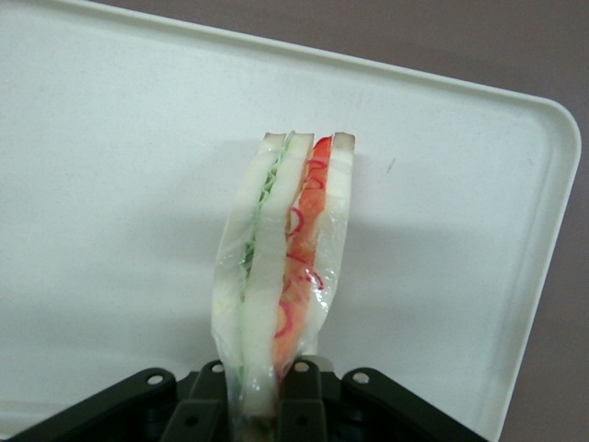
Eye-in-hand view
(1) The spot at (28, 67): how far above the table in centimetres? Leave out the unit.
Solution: 0.0
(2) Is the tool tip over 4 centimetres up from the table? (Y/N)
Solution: Y
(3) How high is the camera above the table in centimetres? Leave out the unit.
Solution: 22.0
